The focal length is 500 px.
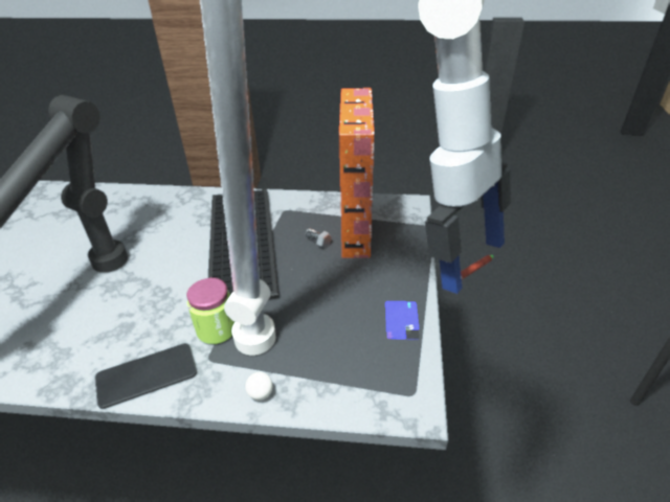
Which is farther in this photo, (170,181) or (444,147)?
(170,181)

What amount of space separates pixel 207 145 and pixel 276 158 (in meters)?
0.600

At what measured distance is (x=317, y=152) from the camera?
285.8cm

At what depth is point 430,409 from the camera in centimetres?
73.7

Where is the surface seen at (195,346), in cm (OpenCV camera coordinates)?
(-23.5, 16.1, 83.8)

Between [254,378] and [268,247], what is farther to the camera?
[268,247]

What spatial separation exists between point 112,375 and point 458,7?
0.710 m

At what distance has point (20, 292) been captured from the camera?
3.112ft

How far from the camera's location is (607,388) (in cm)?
161.8

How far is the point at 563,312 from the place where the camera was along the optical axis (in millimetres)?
1875

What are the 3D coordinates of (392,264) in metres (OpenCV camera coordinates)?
(0.113, 0.026, 0.985)

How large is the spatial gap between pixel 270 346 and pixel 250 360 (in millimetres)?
39

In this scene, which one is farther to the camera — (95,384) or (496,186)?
(95,384)

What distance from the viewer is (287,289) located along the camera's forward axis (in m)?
0.938

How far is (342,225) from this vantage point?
3.115ft

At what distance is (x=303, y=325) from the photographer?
867 millimetres

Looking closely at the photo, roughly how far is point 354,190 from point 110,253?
0.495m
